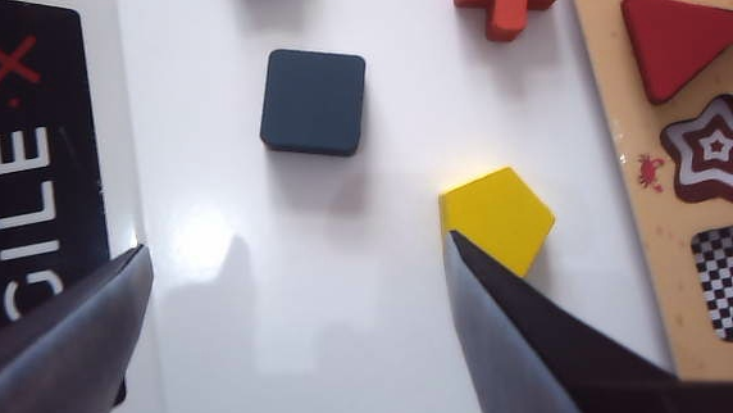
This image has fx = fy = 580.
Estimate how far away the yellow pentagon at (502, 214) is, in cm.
17.7
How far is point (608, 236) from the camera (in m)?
0.192
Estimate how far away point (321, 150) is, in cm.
18.8
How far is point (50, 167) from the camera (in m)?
0.239
